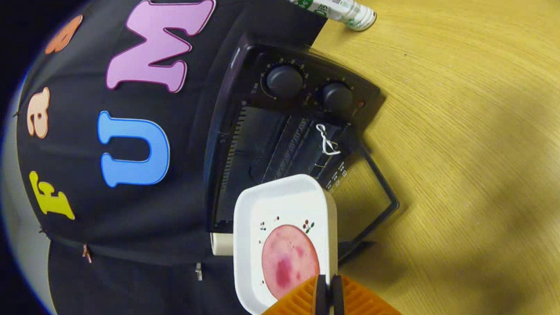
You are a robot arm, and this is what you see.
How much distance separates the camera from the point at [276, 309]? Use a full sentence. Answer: In camera coordinates, the point at [276, 309] has a depth of 92 mm.
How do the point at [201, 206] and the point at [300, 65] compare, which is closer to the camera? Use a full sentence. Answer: Between the point at [201, 206] and the point at [300, 65], the one more in the foreground is the point at [300, 65].
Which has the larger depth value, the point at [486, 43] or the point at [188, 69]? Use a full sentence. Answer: Of the point at [486, 43] and the point at [188, 69], the more remote from the camera is the point at [188, 69].
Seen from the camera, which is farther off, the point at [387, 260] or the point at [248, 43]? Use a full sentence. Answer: Of the point at [387, 260] and the point at [248, 43], the one sitting further away is the point at [387, 260].
